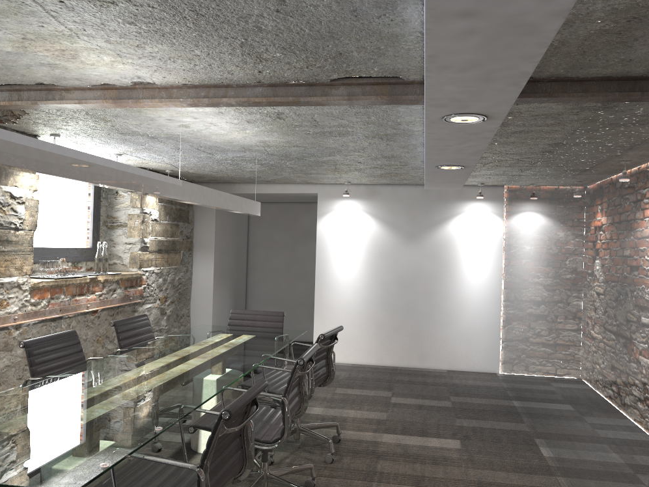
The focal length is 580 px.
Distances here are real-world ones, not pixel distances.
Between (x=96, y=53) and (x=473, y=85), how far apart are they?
1506mm

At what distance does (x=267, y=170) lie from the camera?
5870 millimetres

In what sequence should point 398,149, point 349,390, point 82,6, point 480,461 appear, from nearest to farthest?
point 82,6
point 480,461
point 398,149
point 349,390

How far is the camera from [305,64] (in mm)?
2398

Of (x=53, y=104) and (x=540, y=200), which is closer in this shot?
(x=53, y=104)

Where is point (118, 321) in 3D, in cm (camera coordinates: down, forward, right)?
(55, 403, -143)

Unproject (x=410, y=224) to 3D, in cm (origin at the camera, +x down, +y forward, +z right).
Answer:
(-22, 680, 101)

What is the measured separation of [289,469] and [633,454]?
1731 mm

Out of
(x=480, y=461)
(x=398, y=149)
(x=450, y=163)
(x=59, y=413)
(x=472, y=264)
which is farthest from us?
(x=472, y=264)

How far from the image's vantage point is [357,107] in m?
3.10

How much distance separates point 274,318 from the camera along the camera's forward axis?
481 cm

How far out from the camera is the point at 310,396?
3680 mm

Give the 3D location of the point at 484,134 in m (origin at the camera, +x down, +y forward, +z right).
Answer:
(-0.58, 3.05, 0.85)

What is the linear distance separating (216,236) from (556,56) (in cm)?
556

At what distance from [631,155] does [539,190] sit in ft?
6.78

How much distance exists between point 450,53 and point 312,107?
55.8 inches

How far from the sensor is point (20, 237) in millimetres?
4155

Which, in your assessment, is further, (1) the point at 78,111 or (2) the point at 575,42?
(1) the point at 78,111

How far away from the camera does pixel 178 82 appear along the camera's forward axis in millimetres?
2730

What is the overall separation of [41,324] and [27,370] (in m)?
0.35

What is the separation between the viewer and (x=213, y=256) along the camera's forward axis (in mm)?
7210

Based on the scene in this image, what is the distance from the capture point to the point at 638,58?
7.23 feet

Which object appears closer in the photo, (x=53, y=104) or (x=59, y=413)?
(x=59, y=413)
